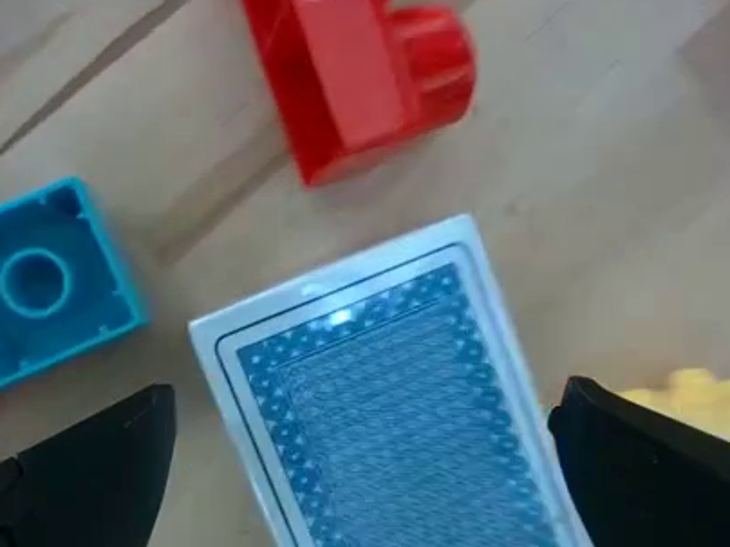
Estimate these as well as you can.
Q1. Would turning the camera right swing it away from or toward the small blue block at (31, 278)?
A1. away from

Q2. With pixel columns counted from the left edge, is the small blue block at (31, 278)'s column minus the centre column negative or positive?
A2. negative

